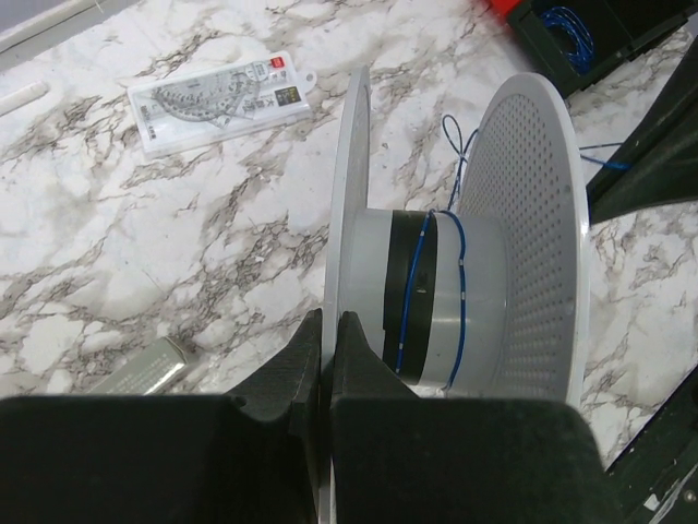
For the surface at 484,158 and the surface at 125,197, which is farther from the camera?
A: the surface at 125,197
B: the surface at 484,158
A: the surface at 125,197

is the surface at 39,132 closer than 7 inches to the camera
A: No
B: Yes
A: No

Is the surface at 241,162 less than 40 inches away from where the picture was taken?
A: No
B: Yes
B: Yes

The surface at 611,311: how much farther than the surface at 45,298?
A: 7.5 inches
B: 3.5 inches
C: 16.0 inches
B: 3.5 inches

